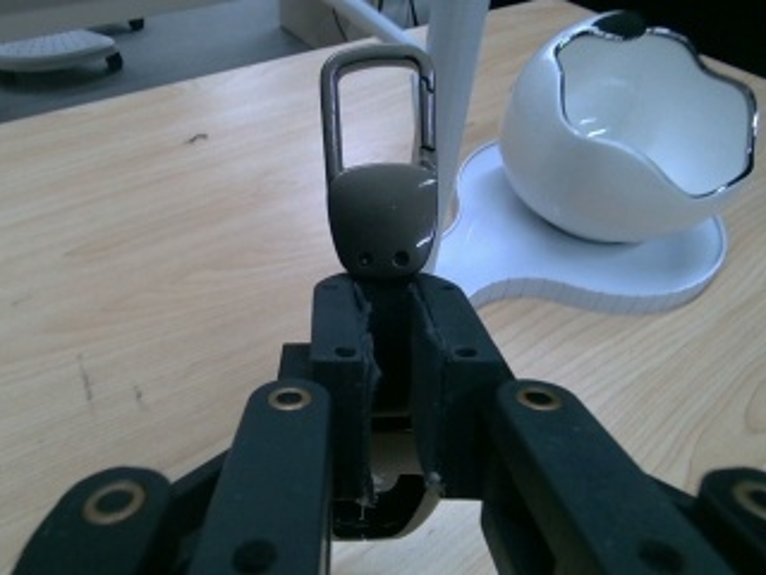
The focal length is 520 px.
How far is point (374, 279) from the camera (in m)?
0.116
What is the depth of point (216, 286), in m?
0.299
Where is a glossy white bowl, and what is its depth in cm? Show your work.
Location: (597, 161)
Opposite edges: (529, 60), (716, 210)
Size in the image = √((716 − 529)² + (210 − 60)²) = 240 px
True size ≈ 12.4 cm
Depth = focal length × true size / size in the image = 520 × 12.4 / 240 = 26.9 cm
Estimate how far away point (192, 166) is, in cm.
38.1
